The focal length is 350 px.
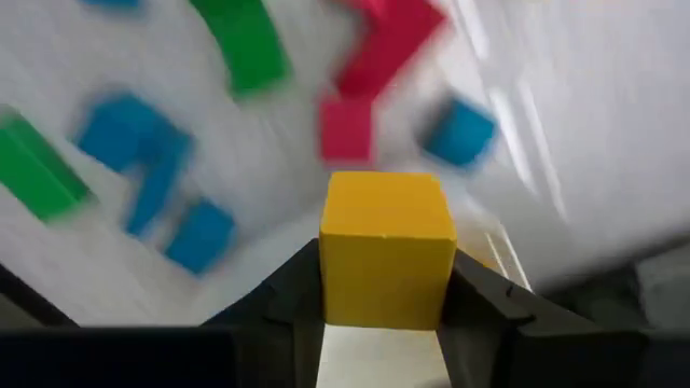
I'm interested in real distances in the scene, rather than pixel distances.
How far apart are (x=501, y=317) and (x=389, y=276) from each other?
0.083 feet

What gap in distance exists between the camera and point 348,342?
292mm

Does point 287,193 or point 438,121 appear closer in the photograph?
point 438,121

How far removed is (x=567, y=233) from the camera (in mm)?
252

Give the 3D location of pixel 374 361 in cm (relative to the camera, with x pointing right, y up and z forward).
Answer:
(2.4, -12.9, 26.8)

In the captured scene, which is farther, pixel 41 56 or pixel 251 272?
pixel 251 272

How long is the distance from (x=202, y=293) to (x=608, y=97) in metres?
0.30

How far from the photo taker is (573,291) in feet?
0.85

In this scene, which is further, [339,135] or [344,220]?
[339,135]

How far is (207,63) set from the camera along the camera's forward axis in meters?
0.19

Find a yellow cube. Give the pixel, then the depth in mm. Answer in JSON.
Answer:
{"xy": [385, 248], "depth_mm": 76}

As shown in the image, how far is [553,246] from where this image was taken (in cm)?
25.7

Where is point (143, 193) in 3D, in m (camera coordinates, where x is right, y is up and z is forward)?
(-0.110, 0.000, 0.192)

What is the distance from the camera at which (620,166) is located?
0.751 feet

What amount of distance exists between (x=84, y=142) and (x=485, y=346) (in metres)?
0.20

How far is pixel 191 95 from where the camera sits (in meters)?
0.20

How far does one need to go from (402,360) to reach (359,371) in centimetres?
3.6

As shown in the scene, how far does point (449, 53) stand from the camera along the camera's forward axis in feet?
0.63
